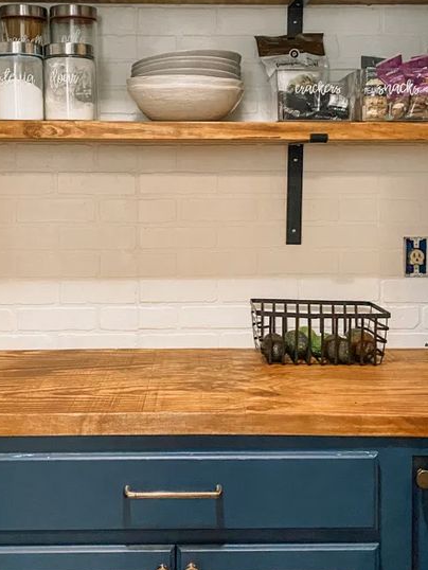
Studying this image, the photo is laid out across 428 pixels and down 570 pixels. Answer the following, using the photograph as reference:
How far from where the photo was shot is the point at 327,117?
199cm

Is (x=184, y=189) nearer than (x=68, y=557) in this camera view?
No

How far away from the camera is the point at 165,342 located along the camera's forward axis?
229 centimetres

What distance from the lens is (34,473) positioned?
1618 millimetres

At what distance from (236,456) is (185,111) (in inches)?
32.3

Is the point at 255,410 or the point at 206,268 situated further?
the point at 206,268

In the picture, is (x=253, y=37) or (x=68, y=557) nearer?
(x=68, y=557)

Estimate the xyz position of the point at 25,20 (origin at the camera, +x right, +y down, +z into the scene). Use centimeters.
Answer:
(-47, -66, 199)

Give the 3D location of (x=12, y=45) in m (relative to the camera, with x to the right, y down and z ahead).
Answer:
(-0.48, -0.57, 1.90)

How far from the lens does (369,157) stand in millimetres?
2274

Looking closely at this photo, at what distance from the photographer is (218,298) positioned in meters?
2.29

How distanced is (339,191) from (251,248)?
0.29m

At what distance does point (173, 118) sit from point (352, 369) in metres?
0.75

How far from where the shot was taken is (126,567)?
5.34 feet

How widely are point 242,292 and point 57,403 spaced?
760mm

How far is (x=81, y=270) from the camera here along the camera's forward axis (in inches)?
88.9

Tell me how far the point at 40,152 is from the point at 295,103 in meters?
0.72

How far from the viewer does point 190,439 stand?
1.64m

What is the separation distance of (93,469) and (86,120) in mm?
819

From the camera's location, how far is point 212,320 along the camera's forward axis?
7.51ft

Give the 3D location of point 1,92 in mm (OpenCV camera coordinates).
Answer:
(-510, -461, 1921)
